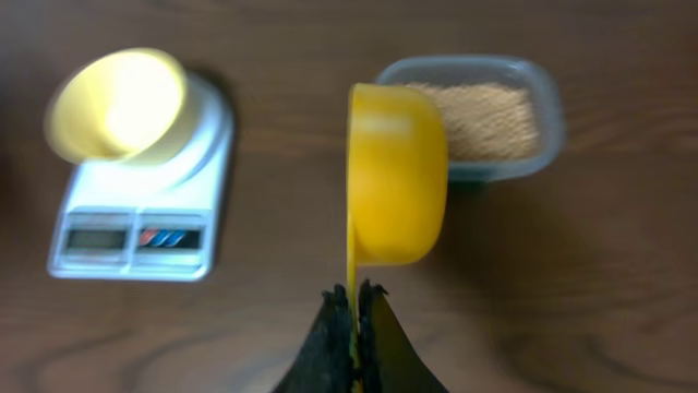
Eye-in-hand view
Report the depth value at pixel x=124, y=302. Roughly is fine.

~33 centimeters

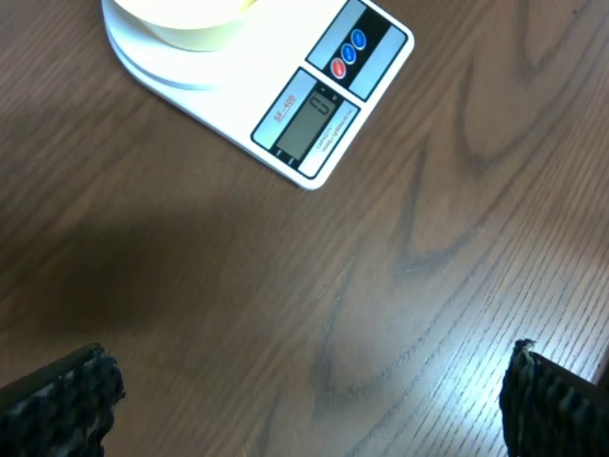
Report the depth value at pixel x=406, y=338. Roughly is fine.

~29 centimeters

